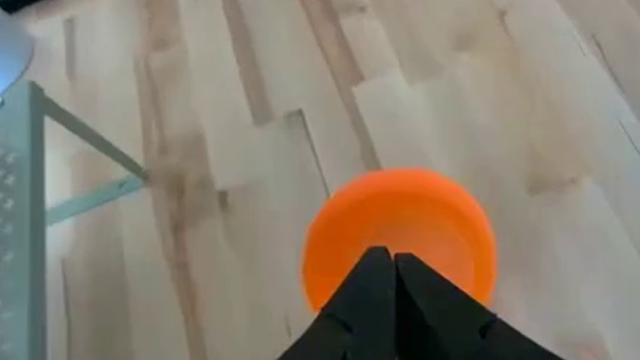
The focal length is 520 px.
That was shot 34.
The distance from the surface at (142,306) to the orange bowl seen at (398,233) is 20.4 cm.
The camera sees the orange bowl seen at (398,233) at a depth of 36.1 cm.
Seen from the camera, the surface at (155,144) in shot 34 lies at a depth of 46.7 cm.
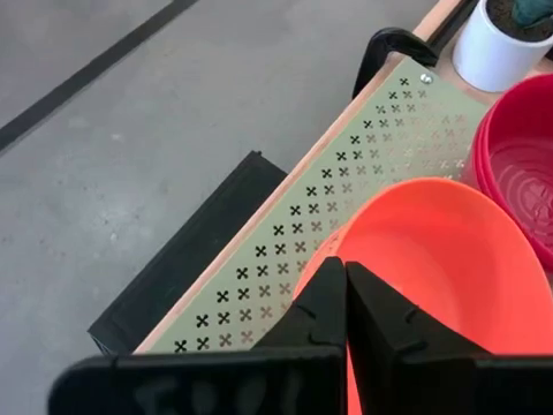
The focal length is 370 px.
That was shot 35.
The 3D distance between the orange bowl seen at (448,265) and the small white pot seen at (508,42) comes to 32.7 cm.
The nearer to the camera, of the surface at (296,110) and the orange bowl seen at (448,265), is the orange bowl seen at (448,265).
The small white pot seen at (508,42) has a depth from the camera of 37.7 cm.
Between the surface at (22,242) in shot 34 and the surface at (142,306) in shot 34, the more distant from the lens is the surface at (142,306) in shot 34.
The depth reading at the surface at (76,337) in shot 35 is 112.8 cm.
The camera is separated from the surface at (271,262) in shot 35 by 21.4 cm.
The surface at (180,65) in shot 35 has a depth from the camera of 153.5 cm.
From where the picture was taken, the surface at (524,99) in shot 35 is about 19.6 cm away.
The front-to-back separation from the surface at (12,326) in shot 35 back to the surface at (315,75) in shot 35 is 35.2 cm.
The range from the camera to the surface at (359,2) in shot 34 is 46.4 cm.
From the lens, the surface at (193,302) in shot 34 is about 39.2 cm away.
